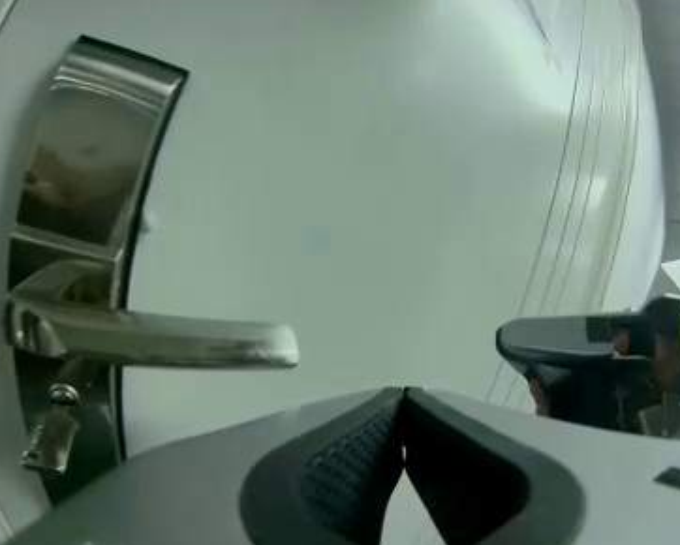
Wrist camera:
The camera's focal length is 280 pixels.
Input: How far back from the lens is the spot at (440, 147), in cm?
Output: ~22.7 centimeters.
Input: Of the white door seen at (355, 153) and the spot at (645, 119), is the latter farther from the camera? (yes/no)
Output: Yes.
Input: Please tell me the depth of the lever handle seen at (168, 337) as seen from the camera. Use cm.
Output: ~11.3 centimeters.
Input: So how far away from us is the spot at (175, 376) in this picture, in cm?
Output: ~17.8 centimeters.
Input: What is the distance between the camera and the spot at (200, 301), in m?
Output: ~0.176 meters.
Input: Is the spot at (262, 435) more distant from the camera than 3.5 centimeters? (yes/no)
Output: Yes.
